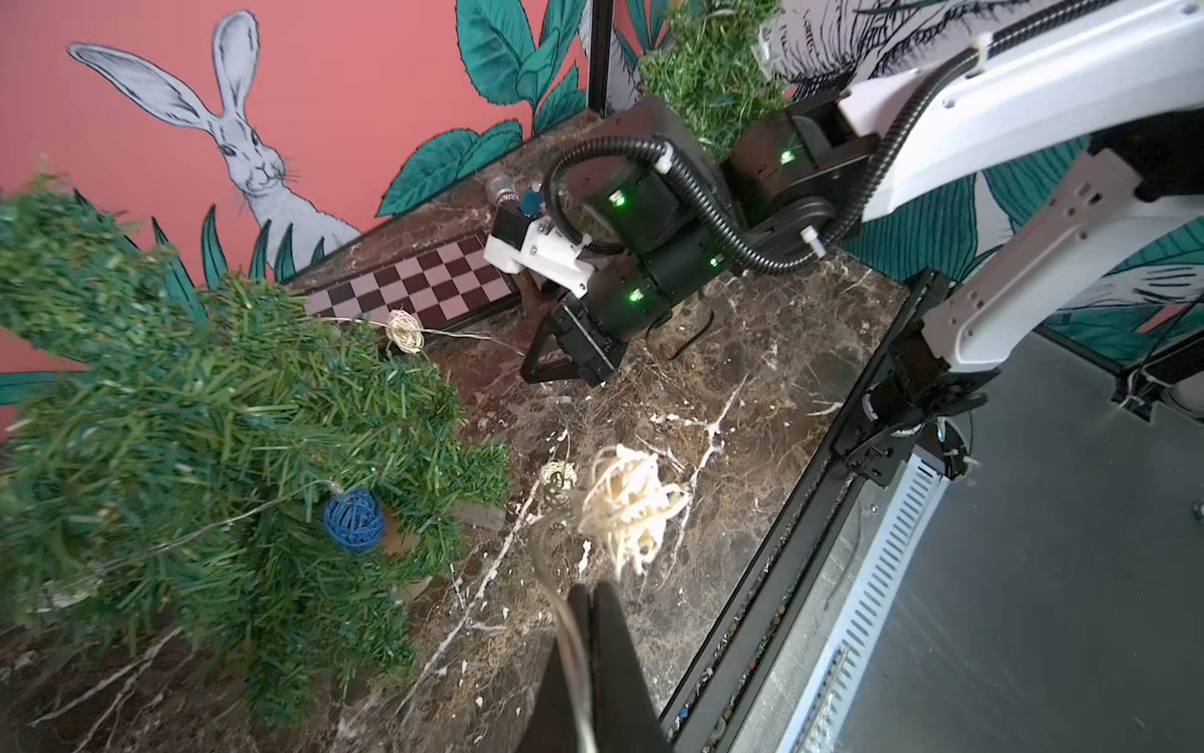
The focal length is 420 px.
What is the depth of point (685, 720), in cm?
39.0
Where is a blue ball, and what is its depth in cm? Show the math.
Location: (353, 516)
Opposite edges: (341, 495), (368, 548)
Apparent size = √((368 - 341)² + (548 - 495)²) = 59 px
True size ≈ 2.9 cm
Distance from the camera = focal length · true size / apparent size = 420 · 2.9 / 59 = 20.6 cm
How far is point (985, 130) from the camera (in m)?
0.223
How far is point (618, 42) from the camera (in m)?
0.861
